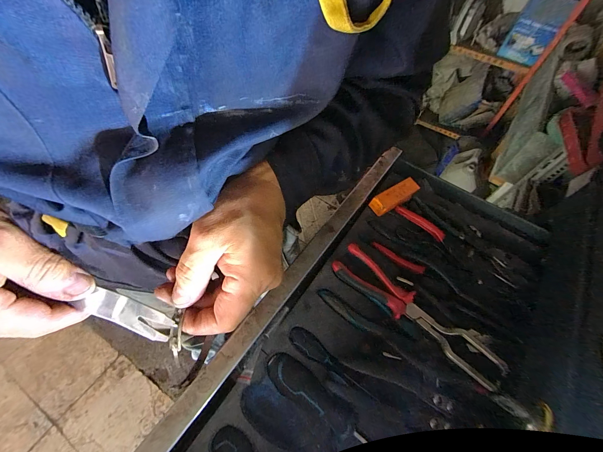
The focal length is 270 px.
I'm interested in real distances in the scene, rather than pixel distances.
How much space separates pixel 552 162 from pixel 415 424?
0.92 meters

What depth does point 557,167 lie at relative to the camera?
781mm

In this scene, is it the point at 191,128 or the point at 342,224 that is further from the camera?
the point at 342,224

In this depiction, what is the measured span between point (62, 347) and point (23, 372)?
137mm

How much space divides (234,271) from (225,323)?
0.128ft

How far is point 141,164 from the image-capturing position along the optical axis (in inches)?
6.73

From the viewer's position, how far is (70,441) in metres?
0.96

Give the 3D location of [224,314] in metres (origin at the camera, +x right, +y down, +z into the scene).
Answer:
(-0.057, 0.065, 0.197)

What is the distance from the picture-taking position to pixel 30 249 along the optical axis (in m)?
0.17

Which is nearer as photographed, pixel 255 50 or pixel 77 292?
pixel 255 50

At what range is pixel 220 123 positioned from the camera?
186 millimetres

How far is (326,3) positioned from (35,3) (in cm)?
13.2

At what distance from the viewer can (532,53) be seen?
147.3 centimetres

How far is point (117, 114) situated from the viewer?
16.5 centimetres

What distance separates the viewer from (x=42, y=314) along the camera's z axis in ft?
0.60

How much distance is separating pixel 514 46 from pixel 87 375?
262.8cm

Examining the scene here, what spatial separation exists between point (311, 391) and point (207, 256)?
19.6cm

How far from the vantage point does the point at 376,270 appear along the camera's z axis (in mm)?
342

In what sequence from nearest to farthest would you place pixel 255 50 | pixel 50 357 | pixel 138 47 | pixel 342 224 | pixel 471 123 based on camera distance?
pixel 138 47 < pixel 255 50 < pixel 342 224 < pixel 50 357 < pixel 471 123

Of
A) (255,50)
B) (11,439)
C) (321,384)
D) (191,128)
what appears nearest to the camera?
(255,50)

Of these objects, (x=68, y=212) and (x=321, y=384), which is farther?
(x=321, y=384)

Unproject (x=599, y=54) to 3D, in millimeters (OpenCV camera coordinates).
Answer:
(1068, -616, 955)

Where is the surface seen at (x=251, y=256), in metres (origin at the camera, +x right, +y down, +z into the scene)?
(-0.037, 0.023, 0.196)
